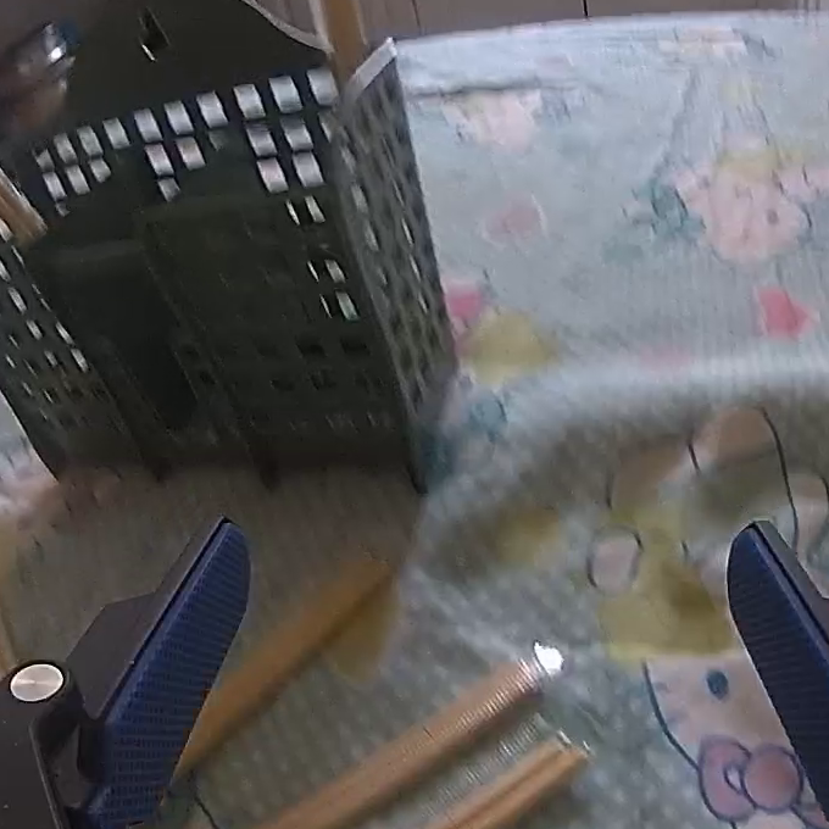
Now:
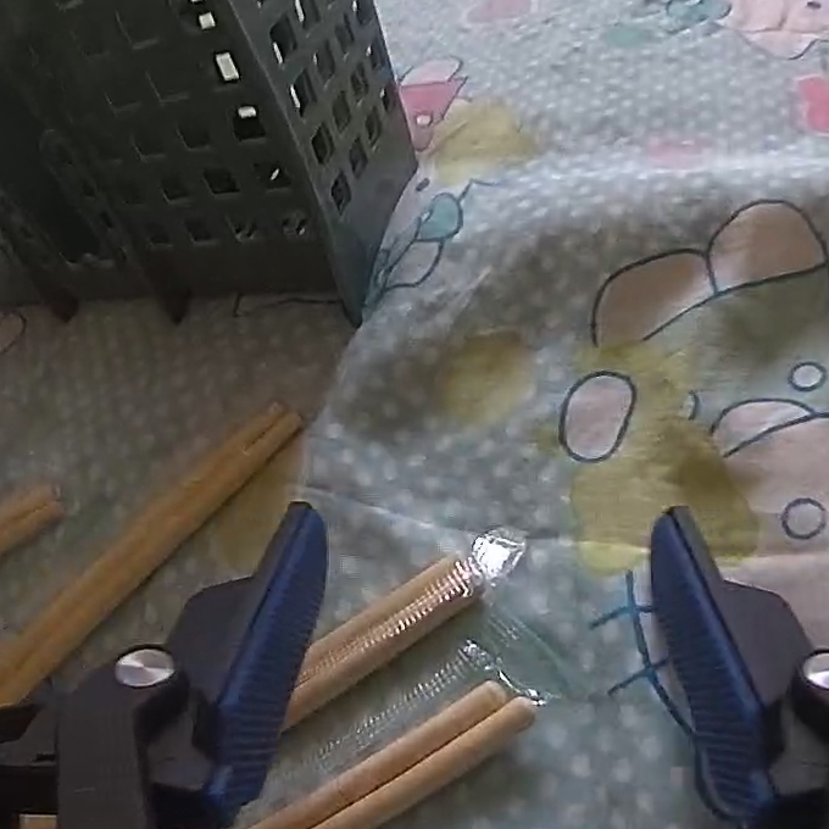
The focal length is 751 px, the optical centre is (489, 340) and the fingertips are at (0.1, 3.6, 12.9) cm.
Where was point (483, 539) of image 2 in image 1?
[539, 647]
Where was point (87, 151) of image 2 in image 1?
[212, 353]
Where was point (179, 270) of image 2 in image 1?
[276, 448]
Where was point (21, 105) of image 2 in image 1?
[166, 315]
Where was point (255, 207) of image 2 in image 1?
[351, 406]
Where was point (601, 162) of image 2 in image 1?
[608, 368]
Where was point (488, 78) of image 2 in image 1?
[511, 291]
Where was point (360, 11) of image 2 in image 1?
[424, 249]
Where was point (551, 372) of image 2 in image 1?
[579, 531]
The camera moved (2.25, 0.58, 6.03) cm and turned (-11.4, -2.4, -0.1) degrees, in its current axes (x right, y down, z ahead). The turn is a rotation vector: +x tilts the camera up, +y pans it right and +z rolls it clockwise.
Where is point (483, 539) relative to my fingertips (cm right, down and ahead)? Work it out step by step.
Match in image 1: (539, 647)
Lens distortion: noticeable, but triangulation still works here
Without the rotation = (539, 647) rotated by (11.4, 2.4, 0.1) degrees = (567, 485)
Shift in x = 567 − 483 = 84 px
Pixels from centre = 567 − 489 = 78 px
Depth = (focal length × move right − pixels from centre × move ahead) ÷ shift = (751 × 2.25 − 78 × 6.03) ÷ 84 = (1689.75 − 470.34) ÷ 84 = 1219.41 ÷ 84 = 14.5 cm
Right of the camera = (x − centre x) × depth ÷ focal length = (483 − 489) × 14.5 ÷ 751 = -0.1 cm
Down from the camera = (y − centre y) × depth ÷ focal length = (539 − 340) × 14.5 ÷ 751 = 3.8 cm
From the fingertips = (right, down, depth) − fingertips = (-0.1, 3.8, 14.5) − (0.1, 3.6, 12.9) = (-0.2, 0.2, 1.6) cm
Between the fingers? maybe
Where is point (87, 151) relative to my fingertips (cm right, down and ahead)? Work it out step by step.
Match in image 1: (212, 353)
Lens distortion: too large to triangulate
Depth by eye ≈ 15.9 cm
Right of the camera ≈ -9.7 cm
Down from the camera ≈ -4.6 cm
From the fingertips = (right, down, depth) − fingertips = (-9.7, -4.6, 15.9) − (0.1, 3.6, 12.9) = (-9.8, -8.2, 3.0) cm
Between the fingers? no
